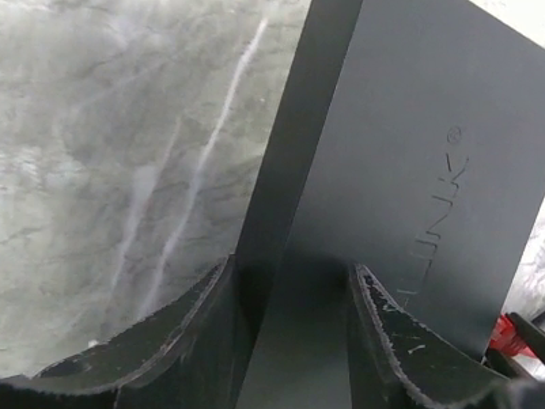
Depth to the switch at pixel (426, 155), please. 5.8 in
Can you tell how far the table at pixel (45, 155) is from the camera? 5.1 in
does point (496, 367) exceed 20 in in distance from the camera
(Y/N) N
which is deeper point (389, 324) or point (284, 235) point (284, 235)
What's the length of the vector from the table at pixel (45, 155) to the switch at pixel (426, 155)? 3.9 in
